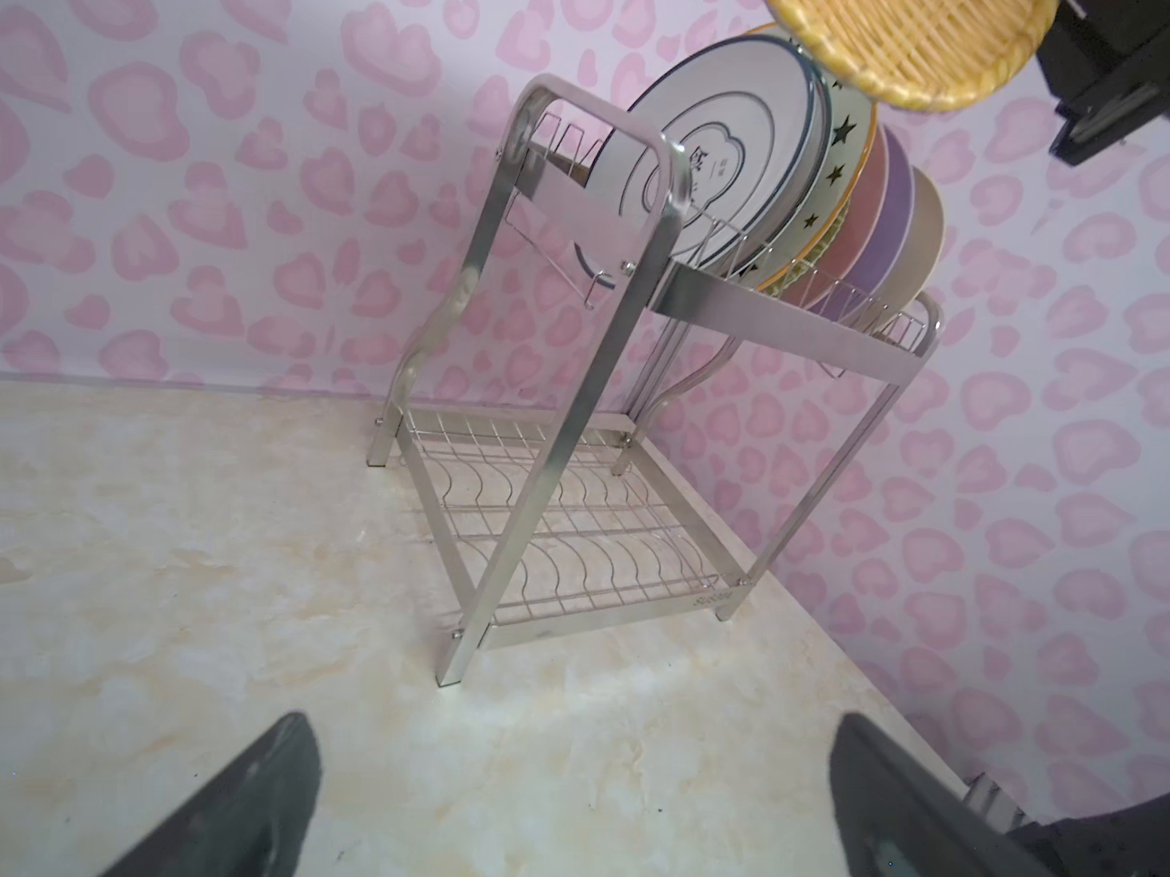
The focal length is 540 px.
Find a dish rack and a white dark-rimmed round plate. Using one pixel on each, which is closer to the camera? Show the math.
Dish rack: at (575, 543), depth ≈ 66.3 cm
White dark-rimmed round plate: at (735, 103), depth ≈ 41.8 cm
Depths: 41.8 < 66.3
Closer to the camera: white dark-rimmed round plate
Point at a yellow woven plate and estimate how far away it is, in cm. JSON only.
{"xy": [927, 29], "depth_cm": 19.2}
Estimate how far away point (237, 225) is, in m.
0.56
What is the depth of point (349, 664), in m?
0.42
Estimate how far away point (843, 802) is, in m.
0.09
